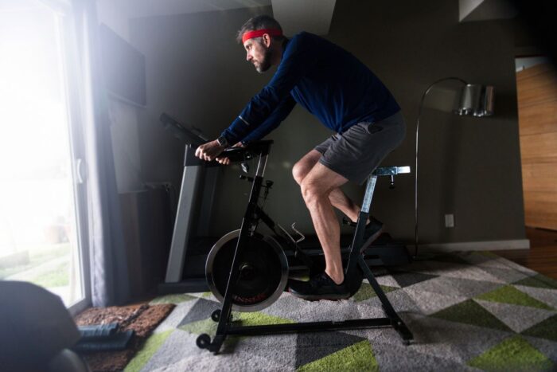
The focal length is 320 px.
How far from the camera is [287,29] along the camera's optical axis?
2402 mm

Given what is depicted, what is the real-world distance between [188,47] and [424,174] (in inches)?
91.1

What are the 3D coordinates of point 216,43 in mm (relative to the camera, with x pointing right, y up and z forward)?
(-529, 1222, 2771)

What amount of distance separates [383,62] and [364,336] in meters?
2.29

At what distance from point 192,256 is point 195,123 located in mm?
1199

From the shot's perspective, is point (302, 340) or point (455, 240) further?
point (455, 240)

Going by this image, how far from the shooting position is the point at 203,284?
202 cm

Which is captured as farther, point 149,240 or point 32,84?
point 149,240

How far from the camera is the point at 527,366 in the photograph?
0.84 meters

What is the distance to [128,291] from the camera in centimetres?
105

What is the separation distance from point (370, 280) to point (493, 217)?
1977 millimetres

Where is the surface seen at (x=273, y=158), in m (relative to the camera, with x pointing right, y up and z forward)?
(-0.04, 0.24, 2.80)

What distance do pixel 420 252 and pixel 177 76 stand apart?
2.57m

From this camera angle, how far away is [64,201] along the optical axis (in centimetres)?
48

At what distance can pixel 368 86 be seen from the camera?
1.41m

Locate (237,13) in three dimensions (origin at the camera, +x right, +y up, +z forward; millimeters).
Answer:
(-346, 1452, 2729)

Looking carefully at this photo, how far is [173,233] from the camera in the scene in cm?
221

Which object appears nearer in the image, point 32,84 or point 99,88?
point 32,84

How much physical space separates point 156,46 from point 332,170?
7.10 ft

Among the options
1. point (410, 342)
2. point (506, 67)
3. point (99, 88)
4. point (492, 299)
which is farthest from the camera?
point (506, 67)

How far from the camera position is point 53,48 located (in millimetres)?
537

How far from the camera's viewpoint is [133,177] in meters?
2.32

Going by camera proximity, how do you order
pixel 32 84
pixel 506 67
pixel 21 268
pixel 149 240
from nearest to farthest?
pixel 21 268 < pixel 32 84 < pixel 149 240 < pixel 506 67
